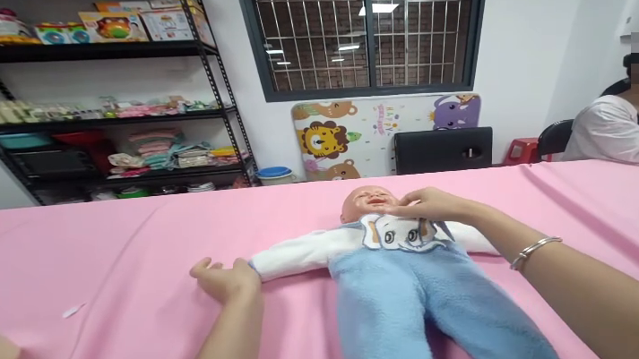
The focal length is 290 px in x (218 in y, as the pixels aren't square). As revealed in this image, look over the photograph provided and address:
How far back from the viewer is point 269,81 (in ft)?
7.44

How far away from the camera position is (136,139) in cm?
250.3

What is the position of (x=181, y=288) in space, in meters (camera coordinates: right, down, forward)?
(-0.201, 0.218, 0.445)

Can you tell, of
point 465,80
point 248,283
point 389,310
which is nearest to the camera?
point 389,310

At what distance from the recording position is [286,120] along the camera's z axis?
2333 mm

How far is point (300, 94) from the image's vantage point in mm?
2474

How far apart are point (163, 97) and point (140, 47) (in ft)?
1.40

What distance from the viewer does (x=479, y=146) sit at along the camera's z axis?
2336mm

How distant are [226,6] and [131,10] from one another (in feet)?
1.81

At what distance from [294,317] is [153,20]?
221.0 cm

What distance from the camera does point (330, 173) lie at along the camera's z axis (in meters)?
2.39

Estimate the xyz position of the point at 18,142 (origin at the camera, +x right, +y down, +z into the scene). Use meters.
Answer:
(-1.954, -0.302, 2.283)

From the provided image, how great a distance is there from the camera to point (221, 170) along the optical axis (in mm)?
2379

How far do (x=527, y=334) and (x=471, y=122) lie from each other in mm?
2649

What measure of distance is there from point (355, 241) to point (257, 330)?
180mm

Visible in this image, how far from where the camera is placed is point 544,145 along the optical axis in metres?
1.16

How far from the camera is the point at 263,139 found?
7.917ft

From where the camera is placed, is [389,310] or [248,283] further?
[248,283]

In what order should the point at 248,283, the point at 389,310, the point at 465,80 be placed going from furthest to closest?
the point at 465,80, the point at 248,283, the point at 389,310

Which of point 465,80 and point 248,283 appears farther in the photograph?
point 465,80

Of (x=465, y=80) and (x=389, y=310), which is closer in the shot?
(x=389, y=310)

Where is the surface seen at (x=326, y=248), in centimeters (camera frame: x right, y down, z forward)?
(1.1, 13.5, 40.8)

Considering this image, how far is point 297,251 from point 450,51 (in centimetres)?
271.4
